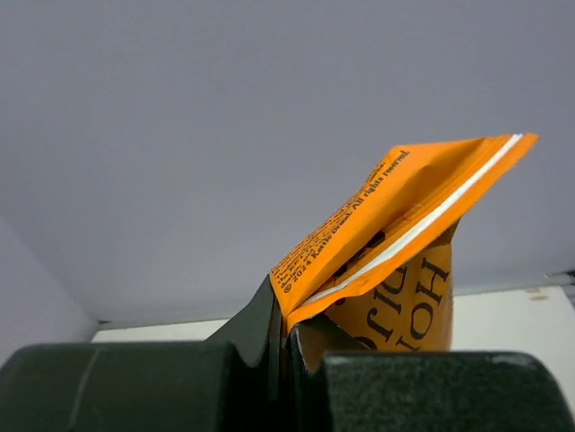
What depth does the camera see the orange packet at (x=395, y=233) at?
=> about 9.8 cm
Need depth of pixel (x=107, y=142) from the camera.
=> about 70.2 cm
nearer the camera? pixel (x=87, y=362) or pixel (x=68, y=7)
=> pixel (x=87, y=362)
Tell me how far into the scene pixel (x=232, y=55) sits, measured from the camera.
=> about 58.3 cm
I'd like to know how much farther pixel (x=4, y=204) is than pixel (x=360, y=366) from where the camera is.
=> about 79.7 cm
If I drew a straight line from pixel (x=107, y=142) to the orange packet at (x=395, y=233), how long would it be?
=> about 71.6 cm
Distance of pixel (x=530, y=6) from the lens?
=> about 50.2 cm
